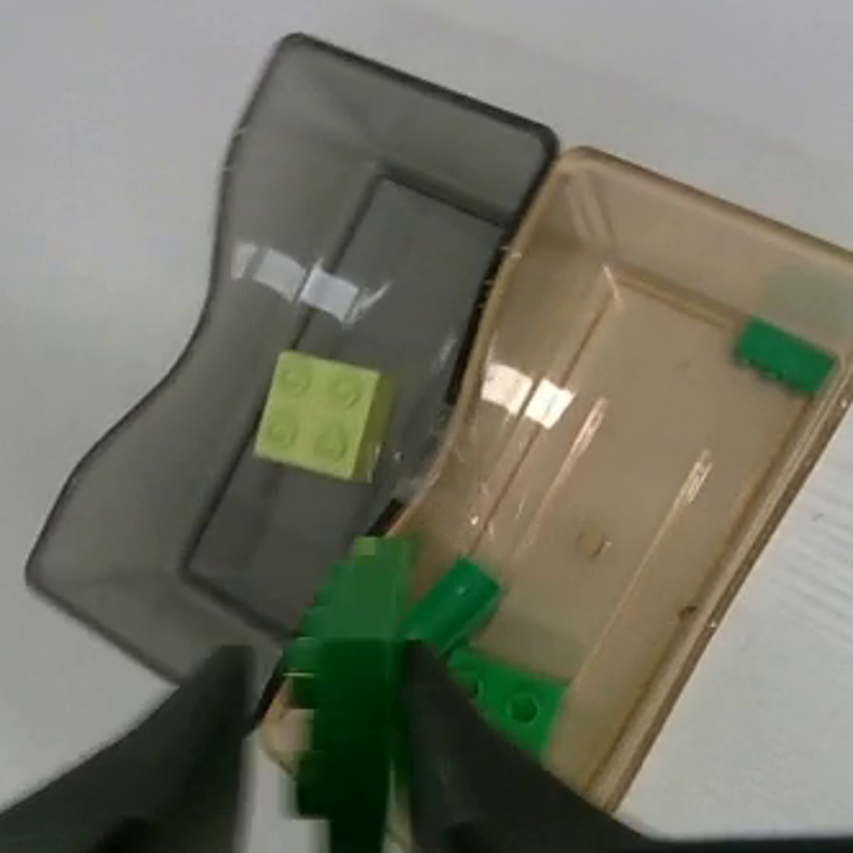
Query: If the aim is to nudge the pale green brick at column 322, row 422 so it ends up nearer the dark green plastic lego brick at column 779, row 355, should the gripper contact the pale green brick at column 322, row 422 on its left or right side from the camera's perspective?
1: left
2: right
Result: 1: left
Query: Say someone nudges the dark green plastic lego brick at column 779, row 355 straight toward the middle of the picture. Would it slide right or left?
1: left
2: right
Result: 1: left
